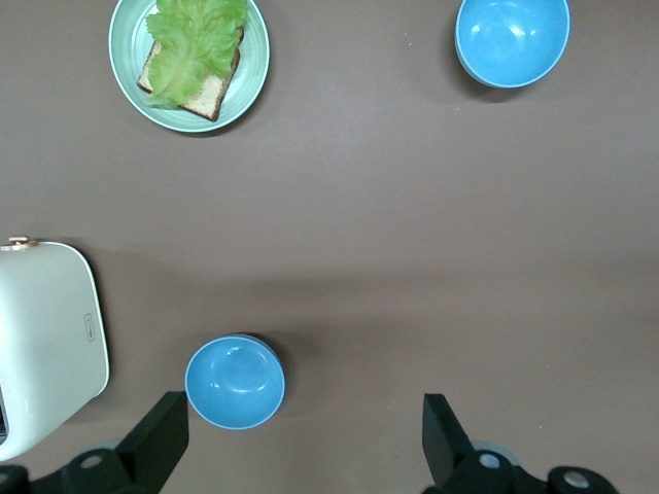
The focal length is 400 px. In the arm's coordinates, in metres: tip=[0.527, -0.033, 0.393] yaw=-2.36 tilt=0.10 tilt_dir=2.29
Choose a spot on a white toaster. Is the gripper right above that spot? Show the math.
White toaster: at (54, 349)
Where the gripper would land: (327, 242)
Error right in the image ≈ -0.321 m
Error up in the image ≈ -0.102 m
Image right, in the arm's axes = (cos(yaw), sin(yaw)) = (cos(-2.36), sin(-2.36)) = (-0.710, -0.704)
Image up, in the arm's axes = (-sin(yaw), cos(yaw)) = (0.704, -0.710)
Move = error right × image right + error up × image up = -0.321 × (-0.710, -0.704) + (-0.102) × (0.704, -0.710) = (0.156, 0.298) m
Target = tip + move = (0.527, -0.033) + (0.156, 0.298) = (0.683, 0.265) m
Length of the move = √(0.156² + 0.298²) = 0.336 m
Lined up (within 0.02 m)? 0.336 ≥ 0.02, so no
